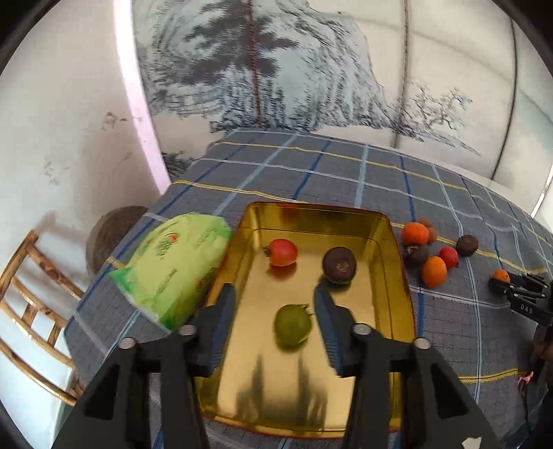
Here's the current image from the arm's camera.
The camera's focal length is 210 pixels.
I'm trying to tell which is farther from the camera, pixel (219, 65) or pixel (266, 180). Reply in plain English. Pixel (219, 65).
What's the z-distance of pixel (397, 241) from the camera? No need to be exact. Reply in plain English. Pixel (397, 241) sits about 27 cm away.
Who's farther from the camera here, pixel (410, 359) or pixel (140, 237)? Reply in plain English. The more distant is pixel (140, 237).
